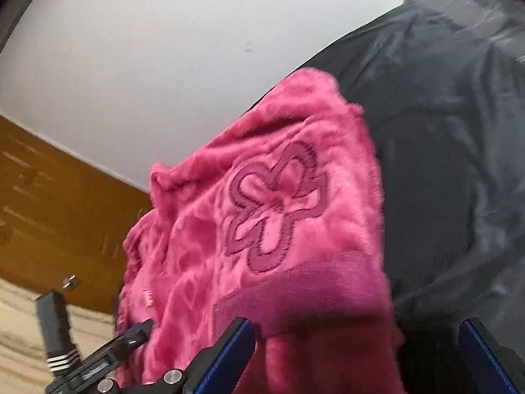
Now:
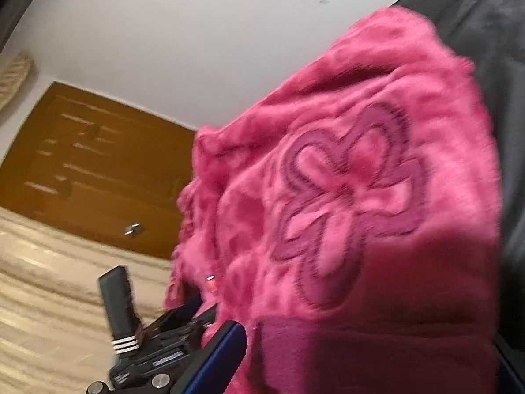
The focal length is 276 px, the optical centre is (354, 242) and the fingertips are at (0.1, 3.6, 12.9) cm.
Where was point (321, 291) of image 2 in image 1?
[265, 261]
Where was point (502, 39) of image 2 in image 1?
[391, 84]
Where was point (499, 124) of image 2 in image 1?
[383, 148]
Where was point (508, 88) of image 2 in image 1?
[391, 121]
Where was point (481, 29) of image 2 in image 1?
[375, 77]
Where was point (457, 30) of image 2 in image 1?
[357, 79]
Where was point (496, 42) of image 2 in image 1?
[386, 86]
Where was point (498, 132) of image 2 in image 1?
[381, 153]
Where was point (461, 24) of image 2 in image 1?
[361, 74]
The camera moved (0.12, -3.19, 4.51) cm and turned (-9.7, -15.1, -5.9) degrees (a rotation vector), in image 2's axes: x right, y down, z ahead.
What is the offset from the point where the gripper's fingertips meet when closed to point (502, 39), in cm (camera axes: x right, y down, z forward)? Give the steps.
In image 1: (391, 84)
Lens distortion: too large to triangulate
Estimated depth ≈ 12.4 cm
Right of the camera ≈ 9.7 cm
Down from the camera ≈ -13.2 cm
Offset = (right, down, depth) - fingertips = (9.7, -13.2, 12.4) - (0.1, 3.6, 12.9) = (9.6, -16.8, -0.5) cm
If I closed now, would that point be between the fingertips? no
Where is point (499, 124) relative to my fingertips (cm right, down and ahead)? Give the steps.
In image 1: (383, 148)
Lens distortion: too large to triangulate
Estimated depth ≈ 11.9 cm
Right of the camera ≈ 7.5 cm
Down from the camera ≈ -6.1 cm
Offset = (right, down, depth) - fingertips = (7.5, -6.1, 11.9) - (0.1, 3.6, 12.9) = (7.4, -9.7, -1.0) cm
If I closed now, would that point be between the fingertips? no
